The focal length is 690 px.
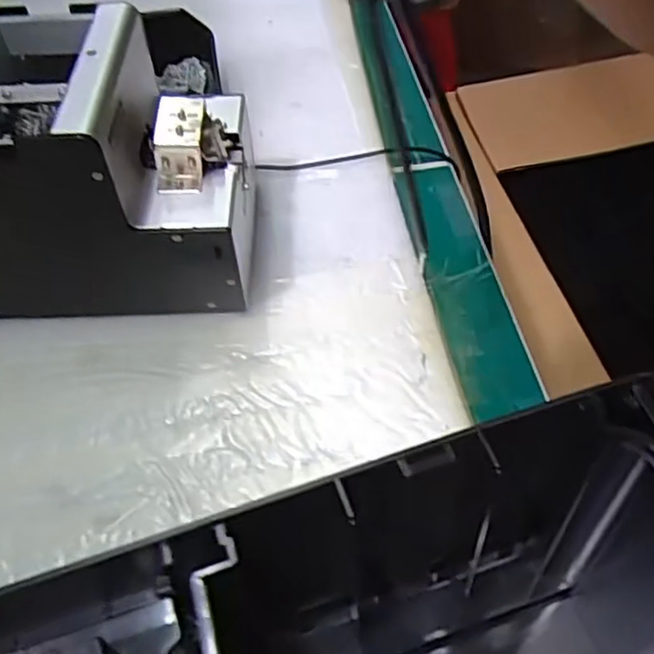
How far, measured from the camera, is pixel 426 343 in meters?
0.42

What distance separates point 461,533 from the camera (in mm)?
319

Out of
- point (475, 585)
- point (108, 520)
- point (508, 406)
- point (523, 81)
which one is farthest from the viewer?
point (523, 81)

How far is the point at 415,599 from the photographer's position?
0.31 metres

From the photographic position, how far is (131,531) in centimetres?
35.3

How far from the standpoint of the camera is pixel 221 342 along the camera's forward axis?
0.42m

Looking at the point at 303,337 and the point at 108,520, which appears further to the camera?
the point at 303,337

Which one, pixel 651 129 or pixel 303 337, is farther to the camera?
pixel 651 129

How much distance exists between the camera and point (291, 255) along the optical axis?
460 mm

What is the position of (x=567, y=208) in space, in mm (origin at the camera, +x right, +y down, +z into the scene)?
(340, -167, 971)

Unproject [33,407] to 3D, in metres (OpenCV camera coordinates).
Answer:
(-0.169, 0.046, 0.403)

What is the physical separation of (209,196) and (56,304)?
0.395ft

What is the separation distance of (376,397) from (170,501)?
12.3cm

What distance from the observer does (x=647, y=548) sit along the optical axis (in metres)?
0.30

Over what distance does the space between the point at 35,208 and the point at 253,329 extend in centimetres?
14.1

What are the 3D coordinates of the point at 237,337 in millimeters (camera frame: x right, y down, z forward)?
(-55, 6, 425)

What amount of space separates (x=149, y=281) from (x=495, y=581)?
247 mm

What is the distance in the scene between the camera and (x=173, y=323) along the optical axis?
43.2 centimetres

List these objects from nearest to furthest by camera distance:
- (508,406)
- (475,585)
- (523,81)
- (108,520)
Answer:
1. (475,585)
2. (108,520)
3. (508,406)
4. (523,81)

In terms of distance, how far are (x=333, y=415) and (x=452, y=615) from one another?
0.395 feet

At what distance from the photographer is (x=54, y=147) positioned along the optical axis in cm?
33.1

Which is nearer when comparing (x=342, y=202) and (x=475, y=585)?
(x=475, y=585)

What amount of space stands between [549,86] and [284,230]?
2.728 ft
